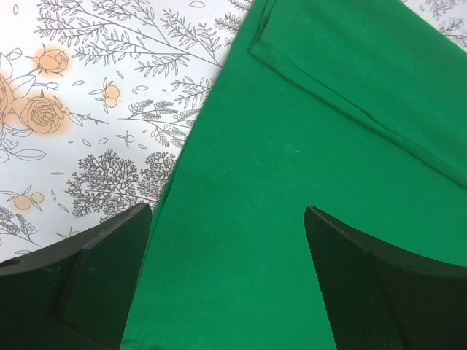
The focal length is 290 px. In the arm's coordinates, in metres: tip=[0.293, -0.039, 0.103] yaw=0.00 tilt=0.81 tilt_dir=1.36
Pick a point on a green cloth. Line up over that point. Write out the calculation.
Green cloth: at (278, 146)
Going straight down, the gripper lands at: (204, 190)
Gap right in the picture: about 0.062 m
Gap up in the picture: about 0.036 m
Picture right, in the arm's axes = (cos(yaw), sin(yaw)) = (cos(0.00), sin(0.00)) = (1.000, 0.000)
Picture up, in the arm's axes = (-sin(yaw), cos(yaw)) = (0.000, 1.000)
Move = gap right * picture right + gap up * picture up = 0.062 * (1.000, 0.000) + 0.036 * (0.000, 1.000) = (0.062, 0.036) m
Target = tip + move = (0.293, -0.039) + (0.062, 0.036) = (0.355, -0.003) m
Distance to move = sqrt(0.062^2 + 0.036^2) = 0.072 m
Already lined up (within 0.02 m)? 0.072 >= 0.02, so no
